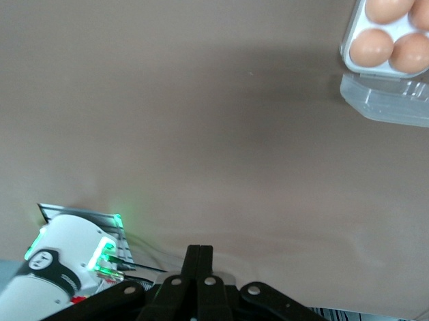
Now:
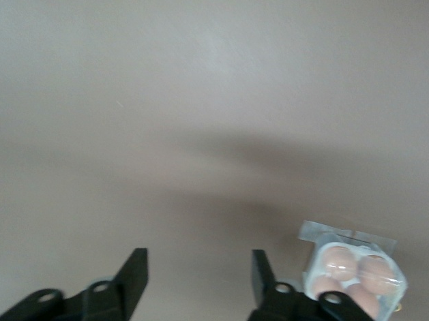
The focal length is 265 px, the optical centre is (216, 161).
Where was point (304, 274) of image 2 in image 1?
[342, 46]
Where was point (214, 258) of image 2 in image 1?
[237, 47]
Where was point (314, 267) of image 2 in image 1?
[359, 22]
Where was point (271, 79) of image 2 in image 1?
out of view
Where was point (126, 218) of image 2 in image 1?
[128, 13]
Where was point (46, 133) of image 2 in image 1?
out of view
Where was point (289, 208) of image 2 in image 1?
out of view
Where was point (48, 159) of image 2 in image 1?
out of view
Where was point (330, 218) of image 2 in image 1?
out of view
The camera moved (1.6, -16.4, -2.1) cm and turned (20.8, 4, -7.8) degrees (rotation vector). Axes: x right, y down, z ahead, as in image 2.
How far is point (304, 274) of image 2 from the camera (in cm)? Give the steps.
In image 1: (342, 46)
Lens distortion: small
With the camera's turn undone = (342, 46) rotated by (-20.8, -4, 7.8) degrees = (319, 165)
Shift in y = 165 - 274 = -109 px
Pixels from centre = 165 - 161 = 4 px
Depth = (focal length * move down - pixels from centre * move ahead) / shift = (265 * (-16.4) - 4 * (-2.1)) / (-109) = (-4346 - (-8.4)) / (-109) = -4337.6 / (-109) = 39.8 cm
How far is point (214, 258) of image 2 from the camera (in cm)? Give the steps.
In image 1: (237, 47)
Lens distortion: small
With the camera's turn undone = (237, 47) rotated by (-20.8, -4, 7.8) degrees = (225, 152)
Shift in y = 152 - 258 = -106 px
Pixels from centre = 152 - 161 = -9 px
Depth = (focal length * move down - pixels from centre * move ahead) / shift = (265 * (-16.4) - (-9) * (-2.1)) / (-106) = (-4346 - 18.9) / (-106) = -4364.9 / (-106) = 41.2 cm
